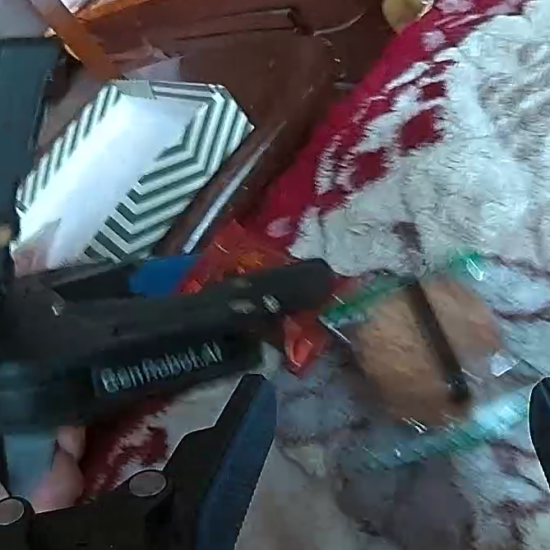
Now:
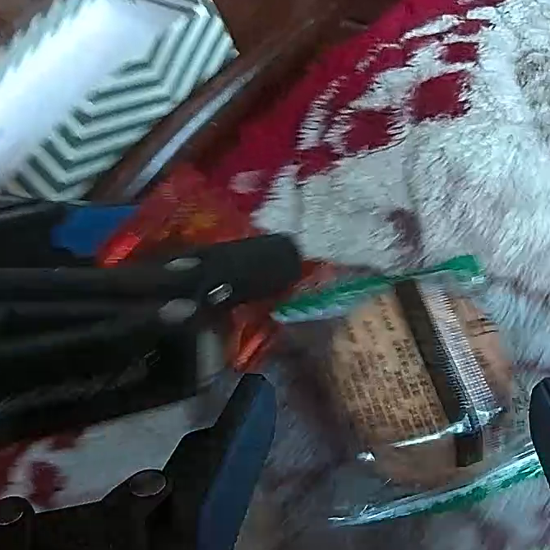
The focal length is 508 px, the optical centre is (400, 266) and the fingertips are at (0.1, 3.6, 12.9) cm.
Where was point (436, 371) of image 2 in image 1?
[440, 340]
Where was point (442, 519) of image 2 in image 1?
[462, 444]
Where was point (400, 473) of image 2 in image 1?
[423, 419]
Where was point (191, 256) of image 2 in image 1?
[243, 280]
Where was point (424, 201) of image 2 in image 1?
[419, 212]
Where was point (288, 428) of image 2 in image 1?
[334, 398]
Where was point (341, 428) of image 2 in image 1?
[374, 392]
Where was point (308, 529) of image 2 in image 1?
[356, 474]
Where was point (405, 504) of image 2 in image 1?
[430, 441]
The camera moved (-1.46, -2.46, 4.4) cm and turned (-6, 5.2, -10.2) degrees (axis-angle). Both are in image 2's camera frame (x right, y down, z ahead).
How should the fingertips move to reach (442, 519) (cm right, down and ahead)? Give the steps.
Match in image 1: (462, 444)
Lens distortion: too large to triangulate
Depth by eye ≈ 12.5 cm
Right of the camera ≈ 1.1 cm
Down from the camera ≈ 6.8 cm
Offset = (right, down, depth) − fingertips = (1.1, 6.8, 12.5) − (0.1, 3.6, 12.9) = (1.0, 3.2, -0.4) cm
Between the fingers? no
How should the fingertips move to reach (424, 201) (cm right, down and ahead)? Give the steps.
Match in image 1: (419, 212)
Lens distortion: small
With the camera's turn undone = (419, 212) rotated by (6, -5.2, 10.2) degrees = (387, 158)
Shift in y = 158 − 201 = -43 px
Pixels from centre = 158 − 266 = -108 px
Depth = (focal length × move down − pixels from centre × move ahead) / shift = (508 × (-2.46) − (-108) × 4.4) / (-43) = (-1249.68 − (-475.2)) / (-43) = -774.48 / (-43) = 18.0 cm
Right of the camera = (x − centre x) × depth / focal length = (424 − 400) × 18.0 / 508 = 0.9 cm
Down from the camera = (y − centre y) × depth / focal length = (201 − 266) × 18.0 / 508 = -2.3 cm
Offset = (right, down, depth) − fingertips = (0.9, -2.3, 18.0) − (0.1, 3.6, 12.9) = (0.8, -5.9, 5.1) cm
Between the fingers? no
